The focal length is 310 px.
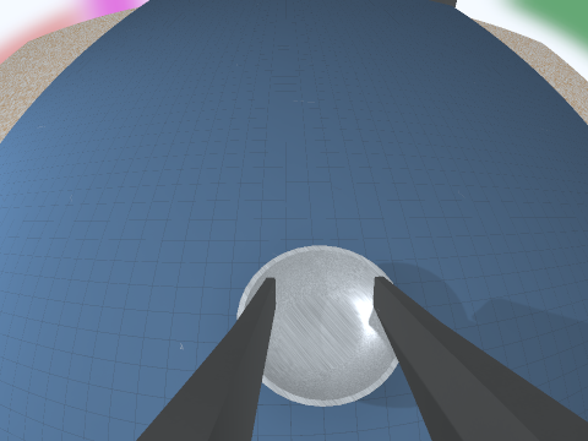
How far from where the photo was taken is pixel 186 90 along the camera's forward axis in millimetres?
331

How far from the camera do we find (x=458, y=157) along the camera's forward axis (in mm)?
270

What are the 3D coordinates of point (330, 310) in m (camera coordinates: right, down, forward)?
(0.021, 0.053, 0.177)

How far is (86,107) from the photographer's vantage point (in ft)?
1.055

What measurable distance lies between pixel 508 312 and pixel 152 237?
26.3 centimetres

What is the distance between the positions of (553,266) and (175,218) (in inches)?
12.32

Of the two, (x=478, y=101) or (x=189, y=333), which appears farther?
(x=478, y=101)

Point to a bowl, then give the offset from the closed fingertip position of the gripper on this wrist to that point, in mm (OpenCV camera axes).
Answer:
(324, 327), offset (3, 28, 28)

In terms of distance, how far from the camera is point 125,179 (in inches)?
9.57

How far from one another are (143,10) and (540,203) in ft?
2.991

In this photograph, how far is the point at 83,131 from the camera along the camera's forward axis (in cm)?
28.9

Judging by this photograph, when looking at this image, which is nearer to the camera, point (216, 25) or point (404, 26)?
point (216, 25)

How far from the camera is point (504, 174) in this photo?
260 mm

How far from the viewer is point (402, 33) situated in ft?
1.584

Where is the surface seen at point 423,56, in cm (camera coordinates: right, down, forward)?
(20.6, -26.3, 41.8)

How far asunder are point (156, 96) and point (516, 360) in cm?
43.3

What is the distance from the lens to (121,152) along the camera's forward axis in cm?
26.5

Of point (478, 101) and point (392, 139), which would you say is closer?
point (392, 139)
